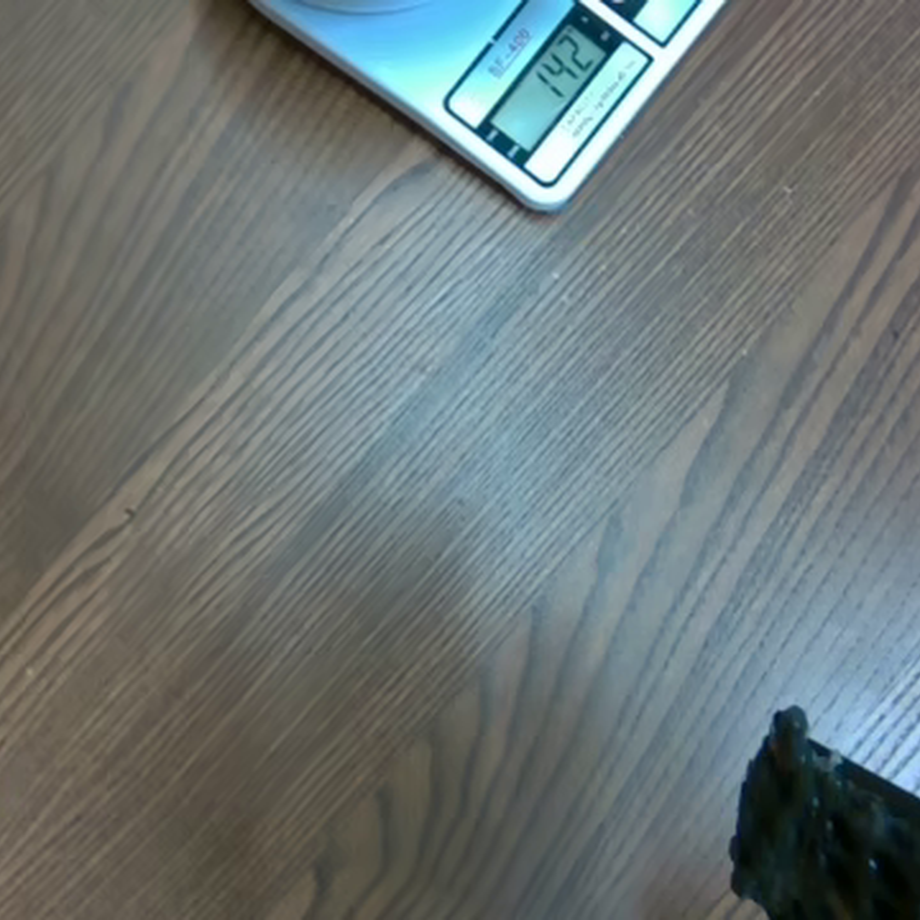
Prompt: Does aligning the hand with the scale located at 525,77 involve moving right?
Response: yes

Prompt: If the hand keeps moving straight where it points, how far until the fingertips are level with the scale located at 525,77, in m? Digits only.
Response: 0.293

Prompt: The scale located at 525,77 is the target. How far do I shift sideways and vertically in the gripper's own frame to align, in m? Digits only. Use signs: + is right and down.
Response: [0.068, -0.065]

